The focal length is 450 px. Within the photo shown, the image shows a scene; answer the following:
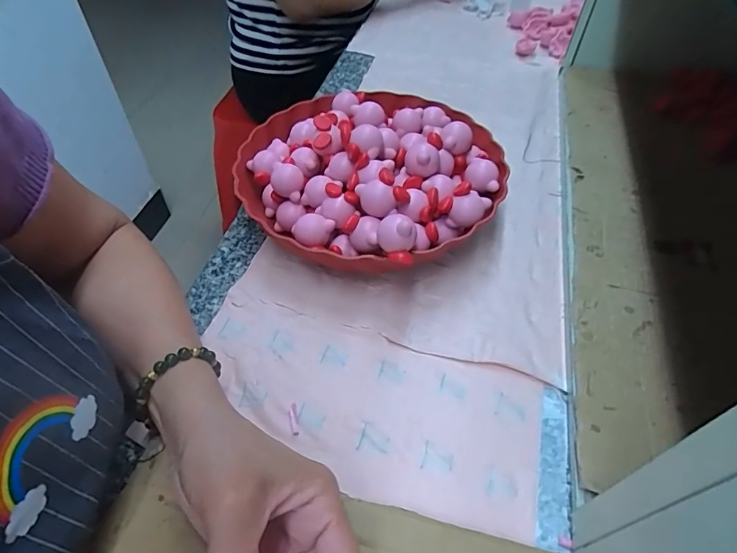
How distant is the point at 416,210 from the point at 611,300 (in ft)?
0.550

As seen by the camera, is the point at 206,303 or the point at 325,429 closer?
the point at 325,429

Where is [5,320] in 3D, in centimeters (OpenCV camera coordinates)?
(-16.5, 2.0, 19.4)

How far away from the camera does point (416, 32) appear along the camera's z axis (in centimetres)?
73.5

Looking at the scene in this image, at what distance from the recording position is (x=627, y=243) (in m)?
0.414

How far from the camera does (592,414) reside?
30.0 centimetres

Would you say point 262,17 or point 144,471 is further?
point 262,17

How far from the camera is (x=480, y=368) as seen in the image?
0.336m

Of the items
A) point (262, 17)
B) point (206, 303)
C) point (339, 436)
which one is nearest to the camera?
point (339, 436)

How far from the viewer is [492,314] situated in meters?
0.370

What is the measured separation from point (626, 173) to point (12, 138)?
515mm

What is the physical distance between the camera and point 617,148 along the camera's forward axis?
50.6 cm

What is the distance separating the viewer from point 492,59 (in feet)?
2.244

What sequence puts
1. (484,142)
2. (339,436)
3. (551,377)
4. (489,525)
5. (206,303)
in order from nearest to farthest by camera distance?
(489,525)
(339,436)
(551,377)
(206,303)
(484,142)

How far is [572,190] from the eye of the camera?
46.5 centimetres

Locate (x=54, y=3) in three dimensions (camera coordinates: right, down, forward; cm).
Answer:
(-70.5, -61.4, 96.4)

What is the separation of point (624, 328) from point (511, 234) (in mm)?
128

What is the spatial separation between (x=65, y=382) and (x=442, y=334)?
0.251 metres

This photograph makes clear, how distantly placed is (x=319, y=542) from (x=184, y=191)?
48.51 inches

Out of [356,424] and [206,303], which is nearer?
[356,424]

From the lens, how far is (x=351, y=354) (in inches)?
13.49

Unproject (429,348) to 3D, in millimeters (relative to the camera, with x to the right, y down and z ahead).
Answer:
(46, 55, 346)

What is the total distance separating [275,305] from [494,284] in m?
0.186
